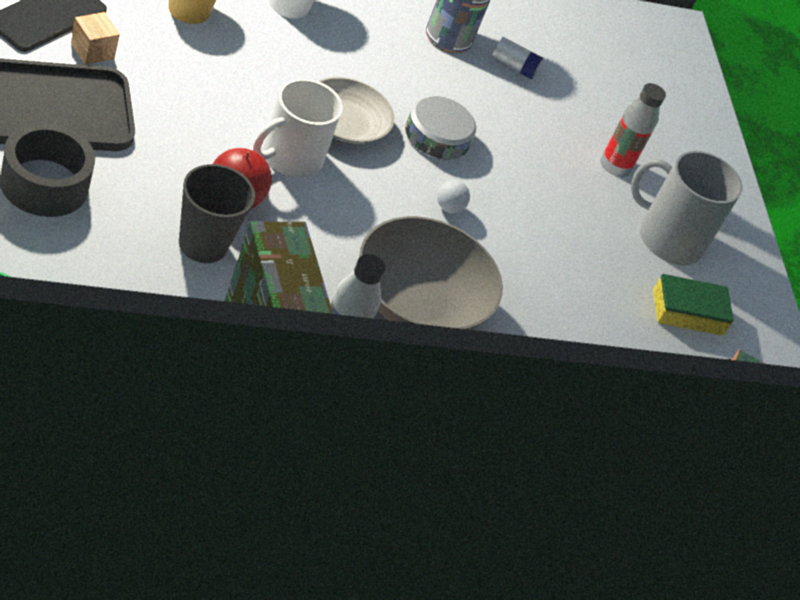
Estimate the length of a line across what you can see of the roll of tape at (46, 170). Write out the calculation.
Physical size ~ 10.8 cm
Edges: (37, 215), (56, 124)
Size in the image = sqrt((56 - 37)**2 + (215 - 124)**2) = 93 px
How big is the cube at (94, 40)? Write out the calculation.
Physical size ~ 5.5 cm
Edges: (90, 15), (99, 61)
Size in the image = sqrt((99 - 90)**2 + (61 - 15)**2) = 47 px
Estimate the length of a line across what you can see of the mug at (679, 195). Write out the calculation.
Physical size ~ 13.6 cm
Edges: (648, 248), (706, 153)
Size in the image = sqrt((706 - 648)**2 + (248 - 153)**2) = 111 px
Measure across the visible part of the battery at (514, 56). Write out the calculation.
Physical size ~ 6.2 cm
Edges: (496, 46), (537, 68)
Size in the image = sqrt((537 - 496)**2 + (68 - 46)**2) = 47 px
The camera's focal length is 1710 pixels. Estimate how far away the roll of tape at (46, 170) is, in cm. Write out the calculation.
Distance from the camera = focal length * physical size / size in the image = 1710 * 10.8 / 93 = 198.6 cm
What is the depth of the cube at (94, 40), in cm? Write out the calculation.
Distance from the camera = focal length * physical size / size in the image = 1710 * 5.5 / 47 = 200.1 cm
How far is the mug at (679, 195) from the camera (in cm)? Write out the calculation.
Distance from the camera = focal length * physical size / size in the image = 1710 * 13.6 / 111 = 209.5 cm
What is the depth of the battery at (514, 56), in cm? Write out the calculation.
Distance from the camera = focal length * physical size / size in the image = 1710 * 6.2 / 47 = 225.6 cm
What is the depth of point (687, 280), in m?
2.049
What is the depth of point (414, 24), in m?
2.273
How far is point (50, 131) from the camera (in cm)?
188.6
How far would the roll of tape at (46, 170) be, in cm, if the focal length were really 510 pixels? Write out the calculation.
Distance from the camera = focal length * physical size / size in the image = 510 * 10.8 / 93 = 59.2 cm
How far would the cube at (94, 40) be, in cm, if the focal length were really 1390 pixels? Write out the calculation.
Distance from the camera = focal length * physical size / size in the image = 1390 * 5.5 / 47 = 162.7 cm
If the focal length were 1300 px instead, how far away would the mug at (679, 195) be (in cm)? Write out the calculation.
Distance from the camera = focal length * physical size / size in the image = 1300 * 13.6 / 111 = 159.3 cm
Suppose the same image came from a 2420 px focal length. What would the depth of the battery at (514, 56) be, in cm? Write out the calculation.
Distance from the camera = focal length * physical size / size in the image = 2420 * 6.2 / 47 = 319.2 cm
